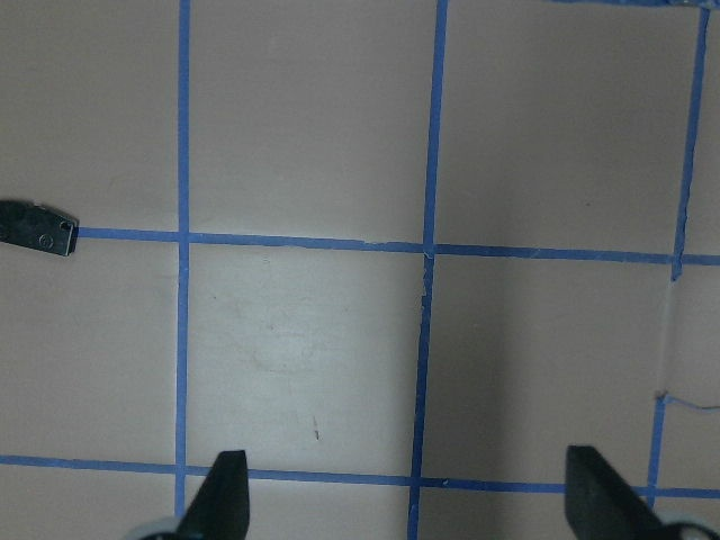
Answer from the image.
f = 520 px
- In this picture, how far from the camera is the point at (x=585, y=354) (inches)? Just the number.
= 20.3
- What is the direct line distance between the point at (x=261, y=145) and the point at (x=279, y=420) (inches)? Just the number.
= 10.7
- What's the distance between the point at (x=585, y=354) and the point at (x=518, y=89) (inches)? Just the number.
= 10.5
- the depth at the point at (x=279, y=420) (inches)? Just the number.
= 20.7
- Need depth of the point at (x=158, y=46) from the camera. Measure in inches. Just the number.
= 19.1
